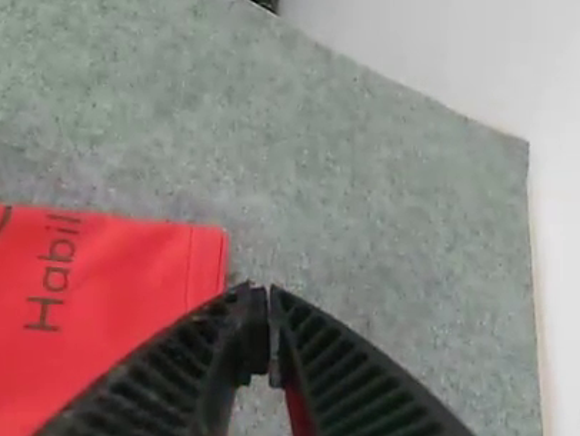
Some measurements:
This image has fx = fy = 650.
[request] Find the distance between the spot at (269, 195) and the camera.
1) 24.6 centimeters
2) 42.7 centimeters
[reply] 2
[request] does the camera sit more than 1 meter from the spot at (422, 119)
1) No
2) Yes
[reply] 1
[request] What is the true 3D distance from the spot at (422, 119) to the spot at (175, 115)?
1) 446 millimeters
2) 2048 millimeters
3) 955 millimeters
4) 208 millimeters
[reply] 4
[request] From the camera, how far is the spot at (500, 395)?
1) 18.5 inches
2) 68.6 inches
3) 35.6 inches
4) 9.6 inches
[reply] 1
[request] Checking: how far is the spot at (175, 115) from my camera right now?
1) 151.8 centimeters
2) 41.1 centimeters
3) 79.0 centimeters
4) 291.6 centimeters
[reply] 2
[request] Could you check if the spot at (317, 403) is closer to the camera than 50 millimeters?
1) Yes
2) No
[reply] 2
